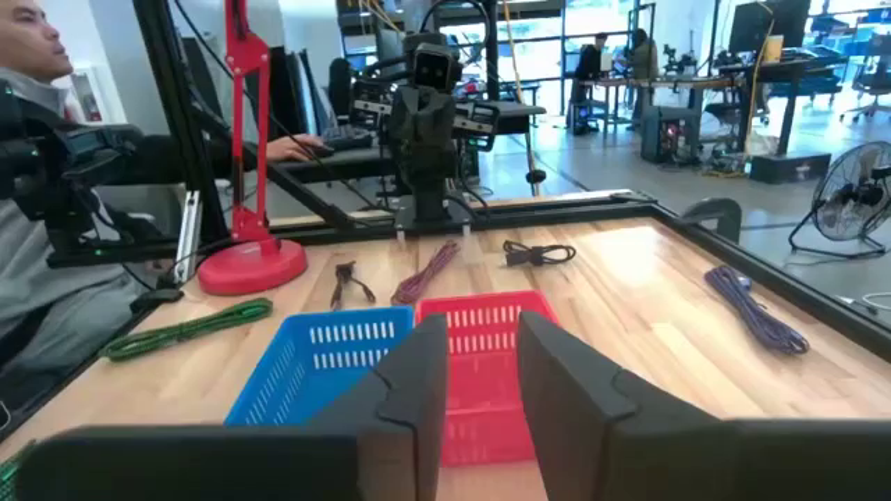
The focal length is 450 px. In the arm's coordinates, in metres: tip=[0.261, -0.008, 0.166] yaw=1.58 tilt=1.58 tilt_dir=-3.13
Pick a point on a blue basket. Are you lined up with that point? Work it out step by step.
Blue basket: pixel (326, 348)
Spot straight below the gripper: below the image
Error right in the image ≈ -0.124 m
Error up in the image ≈ 0.251 m
Image right, in the arm's axes = (cos(yaw), sin(yaw)) = (cos(1.58), sin(1.58)) = (-0.009, 1.000)
Image up, in the arm's axes = (-sin(yaw), cos(yaw)) = (-1.000, -0.009)
Move = error right × image right + error up × image up = -0.124 × (-0.009, 1.000) + 0.251 × (-1.000, -0.009) = (-0.250, -0.126) m
Target = tip + move = (0.261, -0.008) + (-0.250, -0.126) = (0.011, -0.134) m
Length of the move = √((-0.250)² + (-0.126)²) = 0.280 m
Lined up (within 0.02 m)? 0.280 ≥ 0.02, so no
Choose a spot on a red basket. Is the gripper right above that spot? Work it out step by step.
Red basket: pixel (487, 439)
Spot straight below the gripper: below the image
Error right in the image ≈ 0.008 m
Error up in the image ≈ 0.135 m
Image right, in the arm's axes = (cos(yaw), sin(yaw)) = (cos(1.58), sin(1.58)) = (-0.009, 1.000)
Image up, in the arm's axes = (-sin(yaw), cos(yaw)) = (-1.000, -0.009)
Move = error right × image right + error up × image up = 0.008 × (-0.009, 1.000) + 0.135 × (-1.000, -0.009) = (-0.135, 0.007) m
Target = tip + move = (0.261, -0.008) + (-0.135, 0.007) = (0.126, -0.001) m
Length of the move = √((-0.135)² + 0.007²) = 0.135 m
Lined up (within 0.02 m)? 0.135 ≥ 0.02, so no
